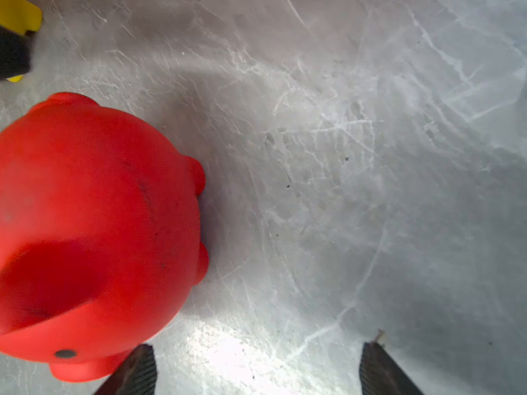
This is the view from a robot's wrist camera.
The straight-line distance between the gripper tips and the red piggy bank located at (71, 265) is 73mm.
